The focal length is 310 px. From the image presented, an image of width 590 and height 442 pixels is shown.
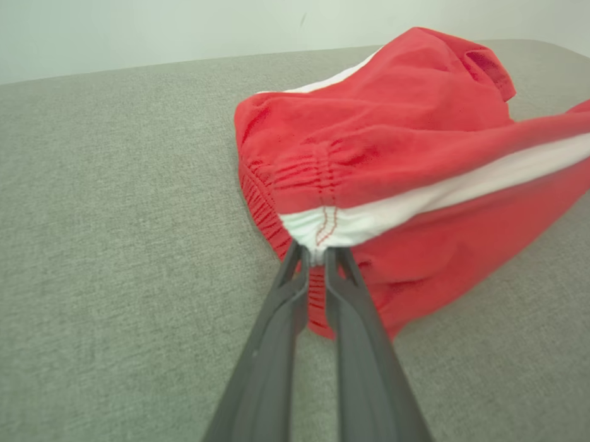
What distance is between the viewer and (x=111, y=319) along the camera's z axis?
0.139 meters

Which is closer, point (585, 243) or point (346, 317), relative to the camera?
point (346, 317)

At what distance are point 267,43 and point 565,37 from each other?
0.809m

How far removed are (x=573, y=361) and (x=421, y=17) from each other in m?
0.671

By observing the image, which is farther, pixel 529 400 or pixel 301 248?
pixel 529 400

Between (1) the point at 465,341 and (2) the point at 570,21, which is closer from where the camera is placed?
(1) the point at 465,341

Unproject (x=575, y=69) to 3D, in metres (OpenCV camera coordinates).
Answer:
(0.392, -0.214, 0.399)

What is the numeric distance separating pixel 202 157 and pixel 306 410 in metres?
0.164

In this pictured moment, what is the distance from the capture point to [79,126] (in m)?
0.237

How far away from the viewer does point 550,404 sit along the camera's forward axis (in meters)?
0.130

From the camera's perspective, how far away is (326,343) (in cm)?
13.7

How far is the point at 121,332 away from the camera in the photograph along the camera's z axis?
0.446ft

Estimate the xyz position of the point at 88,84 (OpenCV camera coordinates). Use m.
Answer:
(-0.193, -0.128, 0.296)

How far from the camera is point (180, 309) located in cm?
14.3

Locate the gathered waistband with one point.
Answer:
(300, 174)

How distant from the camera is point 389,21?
22.98 inches

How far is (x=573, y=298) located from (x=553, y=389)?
0.184 ft

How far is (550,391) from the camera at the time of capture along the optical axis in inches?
5.20
